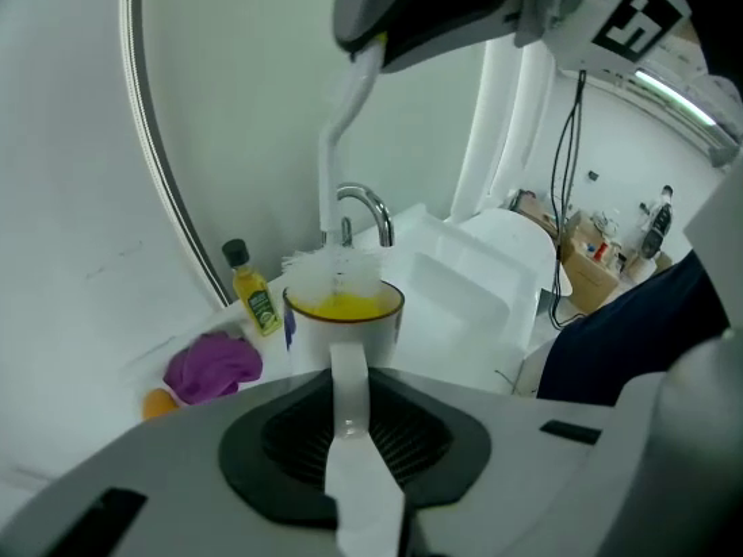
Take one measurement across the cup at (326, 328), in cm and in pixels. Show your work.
Actual size ≈ 6.8 cm
Opposite edges: (284, 332), (399, 322)
Size in pixels = √((399 - 284)² + (332 - 322)²) = 115 px
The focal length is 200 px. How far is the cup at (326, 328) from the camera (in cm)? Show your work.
Depth = focal length × actual size / size in pixels = 200 × 6.8 / 115 = 11.8 cm
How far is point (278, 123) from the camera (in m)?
0.41
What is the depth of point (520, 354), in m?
0.34
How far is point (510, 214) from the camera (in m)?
1.47
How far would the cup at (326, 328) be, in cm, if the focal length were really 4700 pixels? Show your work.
Depth = focal length × actual size / size in pixels = 4700 × 6.8 / 115 = 277.9 cm
